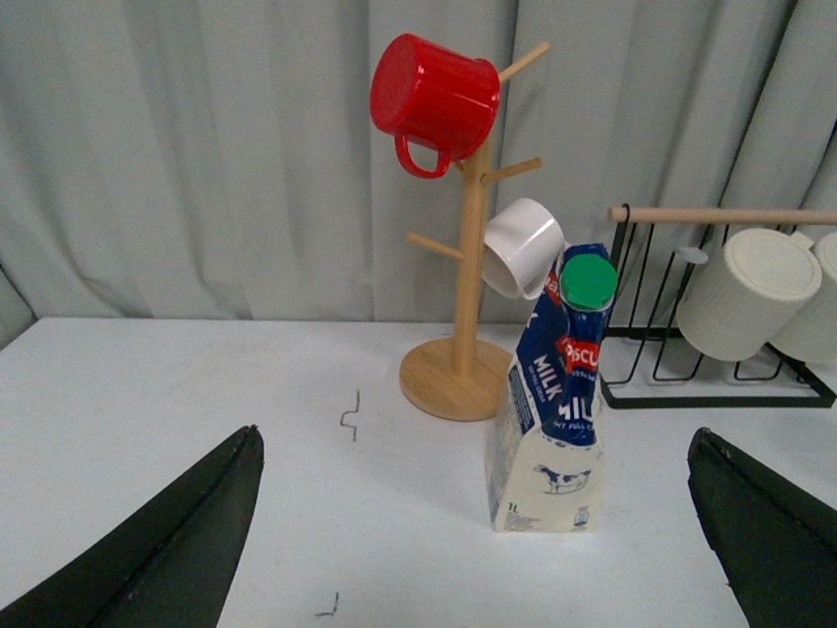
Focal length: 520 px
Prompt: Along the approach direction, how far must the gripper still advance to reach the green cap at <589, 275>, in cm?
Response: 18.7 cm

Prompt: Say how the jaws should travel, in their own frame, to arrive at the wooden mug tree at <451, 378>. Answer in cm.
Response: Right by 2.4 cm / down by 23.6 cm / forward by 34.0 cm

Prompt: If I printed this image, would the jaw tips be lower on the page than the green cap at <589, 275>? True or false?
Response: True

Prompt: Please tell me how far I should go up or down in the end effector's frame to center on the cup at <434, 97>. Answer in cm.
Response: Up by 2.6 cm

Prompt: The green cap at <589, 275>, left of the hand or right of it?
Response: Right

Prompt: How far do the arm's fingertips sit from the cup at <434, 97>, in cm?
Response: 29.5 cm

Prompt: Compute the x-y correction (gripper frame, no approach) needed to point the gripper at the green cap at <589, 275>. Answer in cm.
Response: Right by 8.6 cm / down by 5.3 cm

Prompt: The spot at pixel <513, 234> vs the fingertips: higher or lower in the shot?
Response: Higher

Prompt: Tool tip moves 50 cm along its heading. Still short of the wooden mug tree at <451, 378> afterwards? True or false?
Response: False

